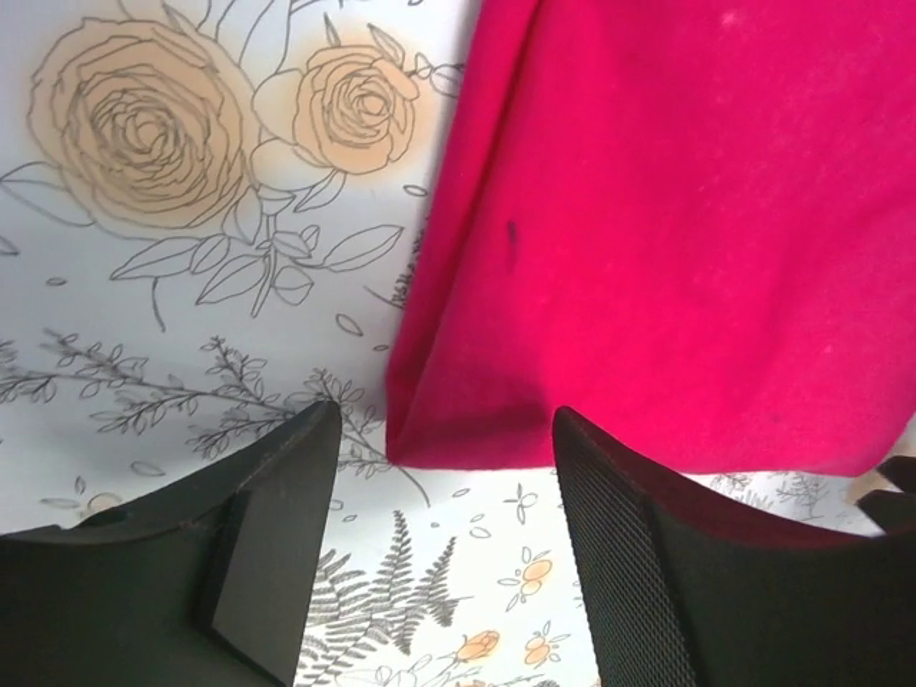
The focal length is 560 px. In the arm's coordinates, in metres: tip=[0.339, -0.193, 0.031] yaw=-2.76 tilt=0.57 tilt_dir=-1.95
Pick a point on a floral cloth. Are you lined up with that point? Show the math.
Floral cloth: pixel (218, 163)
Going straight down, the gripper lands at: (430, 402)
Gap right in the picture ≈ -0.044 m
Gap up in the picture ≈ 0.066 m
Picture right, in the arm's axes = (cos(yaw), sin(yaw)) = (cos(-2.76), sin(-2.76)) = (-0.928, -0.372)
Picture up, in the arm's axes = (-sin(yaw), cos(yaw)) = (0.372, -0.928)
Move = gap right · picture right + gap up · picture up = -0.044 · (-0.928, -0.372) + 0.066 · (0.372, -0.928) = (0.065, -0.045) m
Target = tip + move = (0.339, -0.193) + (0.065, -0.045) = (0.404, -0.238) m
Distance to move = √(0.065² + (-0.045)²) = 0.079 m
Lined up (within 0.02 m)? 0.079 ≥ 0.02, so no
